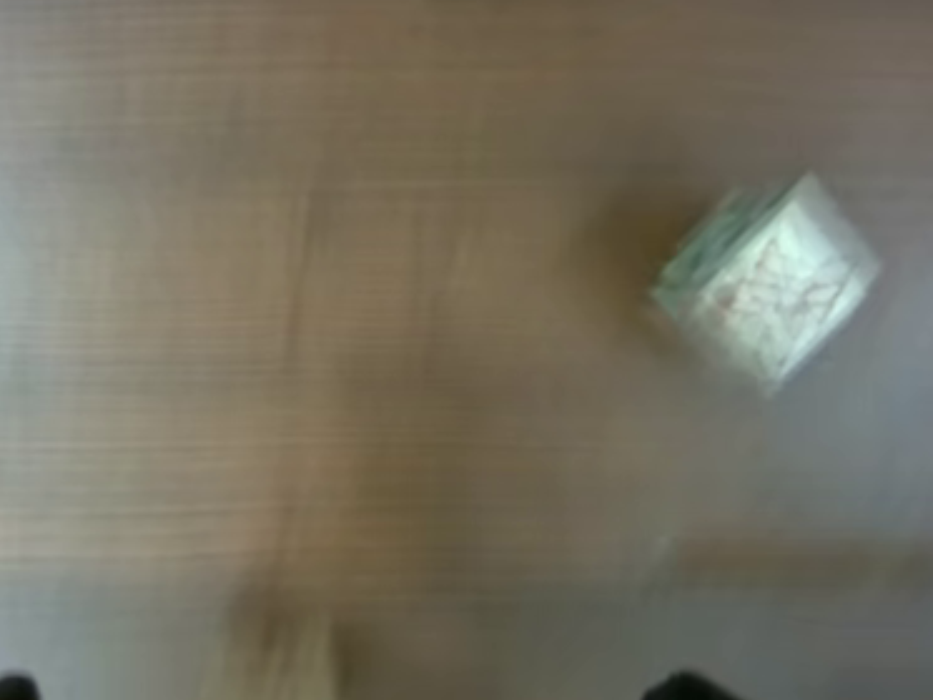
1. How about the white cube near 771,272, does it exceed 0.03 m across?
1) No
2) Yes
2)
2. Please report the distance between the lens and the white cube near 771,272.
1) 0.334 m
2) 0.051 m
3) 0.179 m
4) 0.096 m
3)
